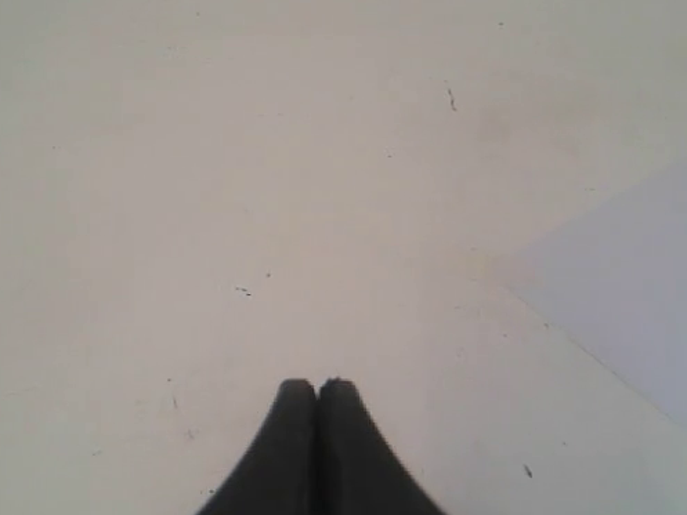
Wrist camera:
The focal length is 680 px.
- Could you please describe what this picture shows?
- A dark two-fingered gripper points at a pale, scuffed surface with small dark marks, and a plain light bluish-grey area comes in from the right.
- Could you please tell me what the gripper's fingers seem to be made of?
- They look like dark plastic or rubber, though it's hard to be certain.
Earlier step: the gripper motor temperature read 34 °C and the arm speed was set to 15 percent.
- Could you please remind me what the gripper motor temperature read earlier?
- The gripper motor temperature read 34 °C.
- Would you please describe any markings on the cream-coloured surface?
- It has scattered small dark specks and short scratch-like marks.
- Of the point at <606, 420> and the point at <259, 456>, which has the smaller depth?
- The point at <259, 456>
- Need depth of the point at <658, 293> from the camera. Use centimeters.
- About 33.1 centimetres
